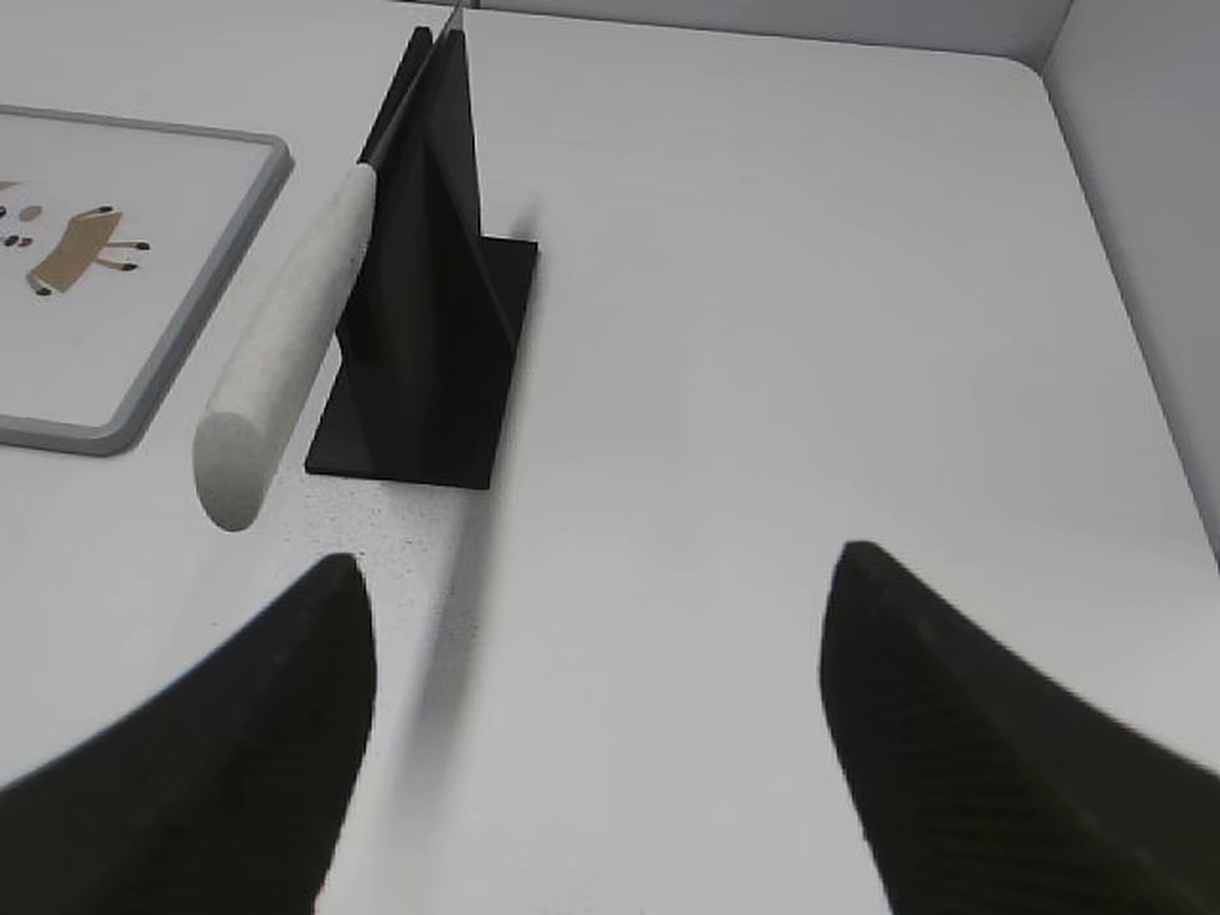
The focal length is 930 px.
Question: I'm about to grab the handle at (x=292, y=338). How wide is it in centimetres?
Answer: 2.3

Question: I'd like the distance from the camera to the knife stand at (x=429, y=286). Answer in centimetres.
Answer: 38.4

